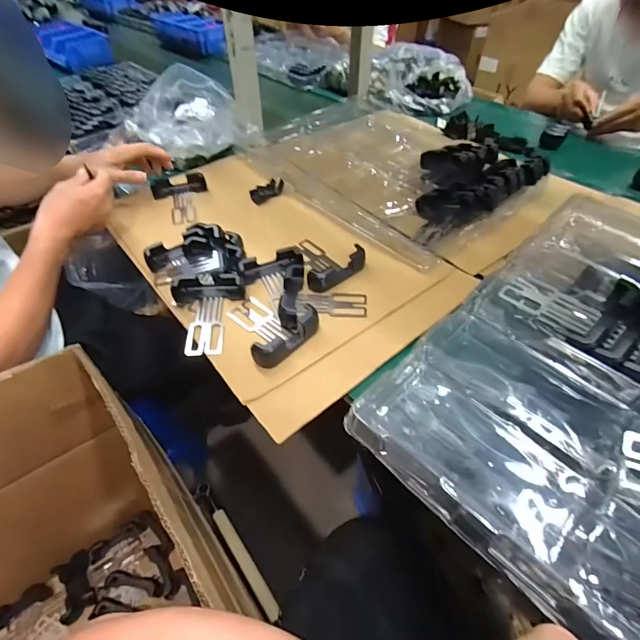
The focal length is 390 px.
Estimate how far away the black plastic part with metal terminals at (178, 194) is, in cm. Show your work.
Opposite edges: (150, 189), (208, 189)
Actual size ≈ 10.5 cm
Size in pixels = 208 − 150 = 58 px
Distance = focal length × actual size / size in pixels = 390 × 10.5 / 58 = 70.6 cm
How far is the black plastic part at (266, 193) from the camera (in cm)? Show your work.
Opposite edges: (251, 200), (284, 182)
Actual size ≈ 6.8 cm
Size in pixels = √((284 − 251)² + (200 − 182)²) = 38 px
Distance = focal length × actual size / size in pixels = 390 × 6.8 / 38 = 69.8 cm
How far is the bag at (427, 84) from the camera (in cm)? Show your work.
Opposite edges: (368, 88), (472, 88)
Actual size ≈ 27.6 cm
Size in pixels = 472 − 368 = 104 px
Distance = focal length × actual size / size in pixels = 390 × 27.6 / 104 = 103.5 cm
